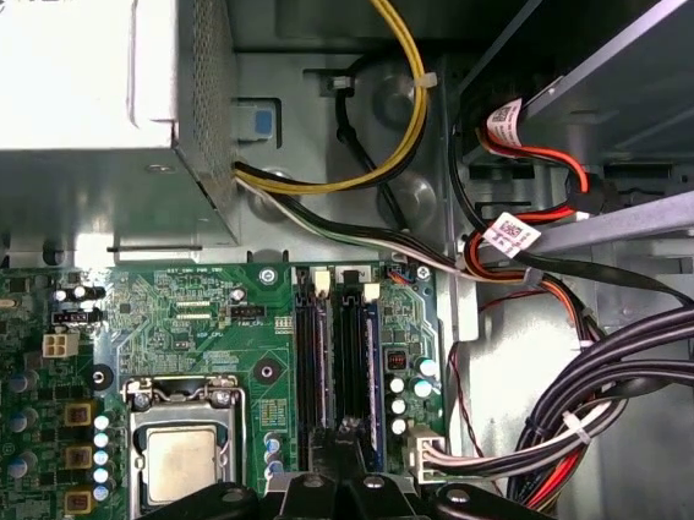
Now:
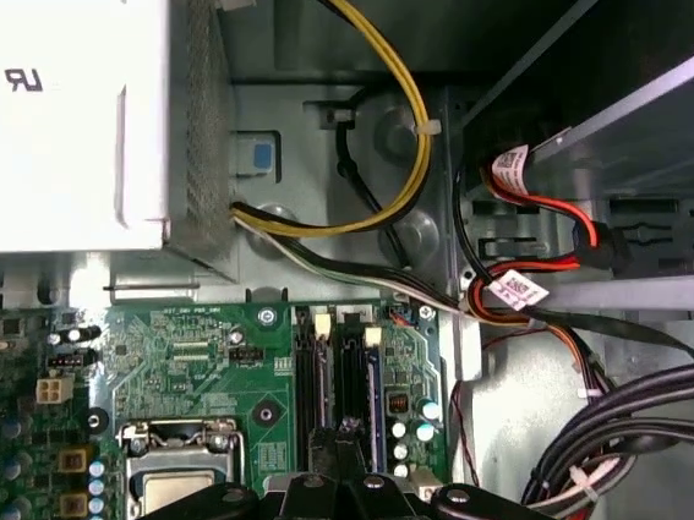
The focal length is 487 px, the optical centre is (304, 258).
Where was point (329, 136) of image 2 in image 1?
[329, 103]
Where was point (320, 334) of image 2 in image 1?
[319, 291]
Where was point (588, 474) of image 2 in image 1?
[580, 418]
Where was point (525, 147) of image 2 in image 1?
[519, 101]
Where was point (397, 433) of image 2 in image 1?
[395, 389]
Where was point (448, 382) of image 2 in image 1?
[445, 343]
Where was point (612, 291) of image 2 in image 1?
[602, 224]
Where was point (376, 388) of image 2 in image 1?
[374, 342]
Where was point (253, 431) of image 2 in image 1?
[255, 388]
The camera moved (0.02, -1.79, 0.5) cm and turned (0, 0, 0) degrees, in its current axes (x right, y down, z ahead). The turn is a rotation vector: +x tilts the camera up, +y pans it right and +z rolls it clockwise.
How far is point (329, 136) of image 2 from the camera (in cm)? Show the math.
Same point in image 1: (329, 103)
Lens distortion: small
Corrected for the turn = (329, 103) rotated by (0, 0, 0) degrees = (329, 103)
Shift in y = 103 − 136 = -33 px
Pixels from centre = 103 − 258 = -155 px
Depth = (focal length × move down − pixels from centre × move ahead) ÷ shift = (487 × (-1.79) − (-155) × 0.5) ÷ (-33) = (-871.73 − (-77.5)) ÷ (-33) = -794.23 ÷ (-33) = 24.1 cm
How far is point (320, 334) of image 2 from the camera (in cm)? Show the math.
Same point in image 1: (319, 291)
Lens distortion: small
Corrected for the turn = (319, 291) rotated by (0, 0, 0) degrees = (319, 291)
Shift in y = 291 − 334 = -43 px
Pixels from centre = 291 − 258 = 33 px
Depth = (focal length × move down − pixels from centre × move ahead) ÷ shift = (487 × (-1.79) − 33 × 0.5) ÷ (-43) = (-871.73 − 16.5) ÷ (-43) = -888.23 ÷ (-43) = 20.7 cm
